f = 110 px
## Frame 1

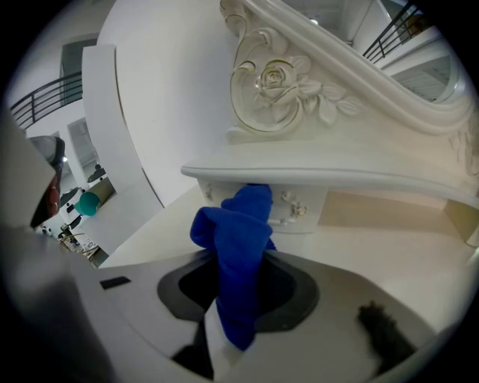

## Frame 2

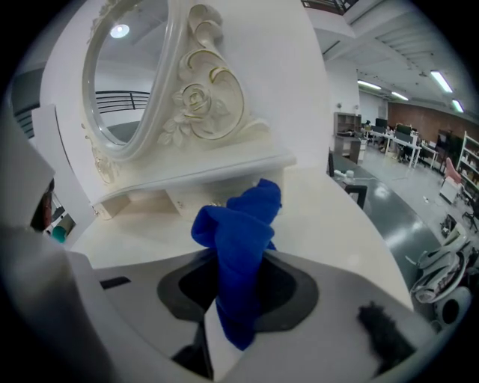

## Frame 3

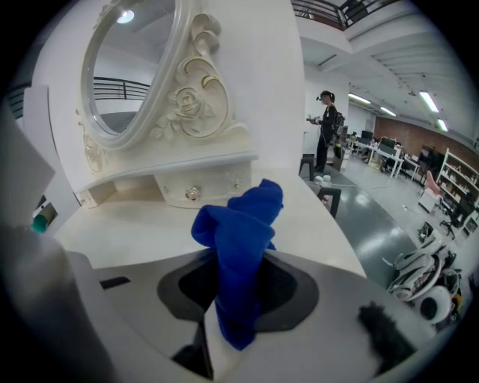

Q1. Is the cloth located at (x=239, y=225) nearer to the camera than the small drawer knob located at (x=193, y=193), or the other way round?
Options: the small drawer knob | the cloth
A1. the cloth

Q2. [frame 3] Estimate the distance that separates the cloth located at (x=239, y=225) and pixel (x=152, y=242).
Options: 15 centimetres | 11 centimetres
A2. 15 centimetres

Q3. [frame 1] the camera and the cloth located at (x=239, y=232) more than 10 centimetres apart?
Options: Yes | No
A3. No

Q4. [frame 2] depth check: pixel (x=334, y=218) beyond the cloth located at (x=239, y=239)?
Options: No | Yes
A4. Yes

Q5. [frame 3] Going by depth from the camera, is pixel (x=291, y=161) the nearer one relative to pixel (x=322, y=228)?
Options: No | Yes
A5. No

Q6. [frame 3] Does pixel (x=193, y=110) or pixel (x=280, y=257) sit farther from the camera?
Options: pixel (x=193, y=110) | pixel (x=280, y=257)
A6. pixel (x=193, y=110)

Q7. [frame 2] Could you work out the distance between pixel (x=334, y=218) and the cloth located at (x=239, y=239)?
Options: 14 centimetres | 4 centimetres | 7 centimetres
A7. 14 centimetres

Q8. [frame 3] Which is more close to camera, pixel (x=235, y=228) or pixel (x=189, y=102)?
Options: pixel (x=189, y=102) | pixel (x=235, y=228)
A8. pixel (x=235, y=228)

